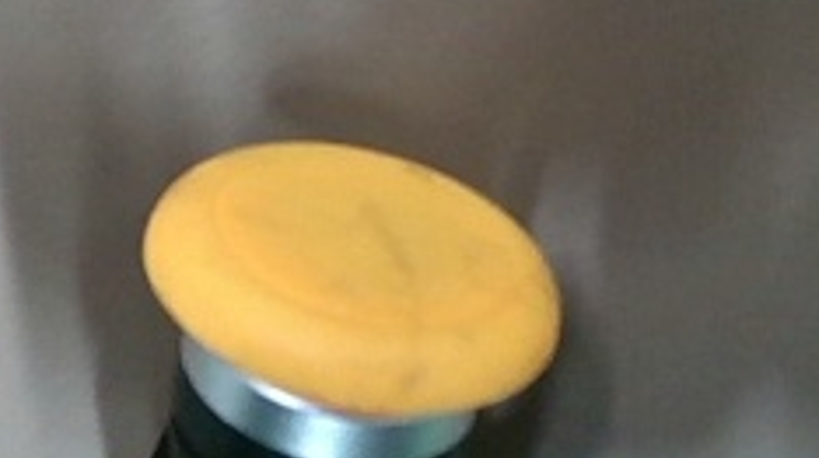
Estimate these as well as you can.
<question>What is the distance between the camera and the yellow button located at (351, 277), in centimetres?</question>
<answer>12</answer>
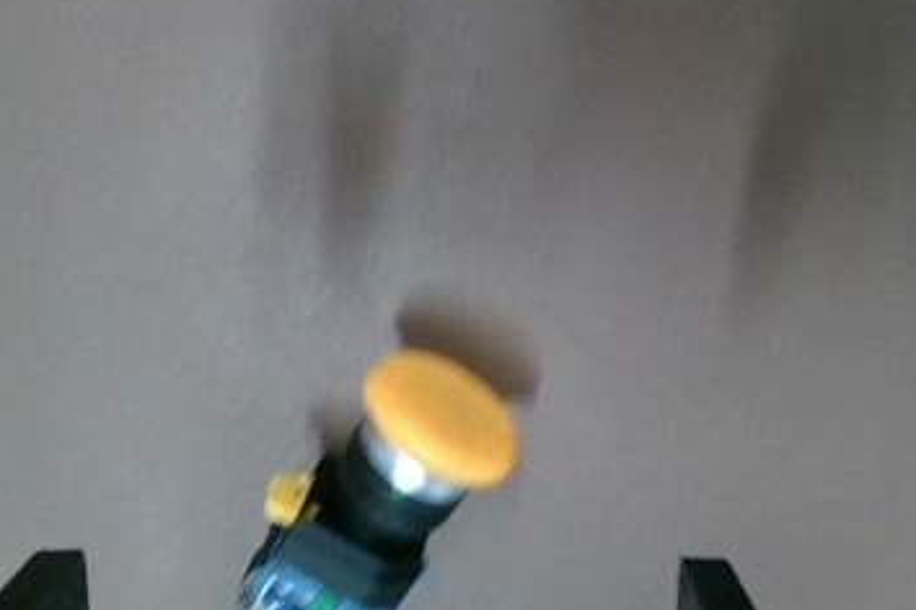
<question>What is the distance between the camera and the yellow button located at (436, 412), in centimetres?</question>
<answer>22</answer>
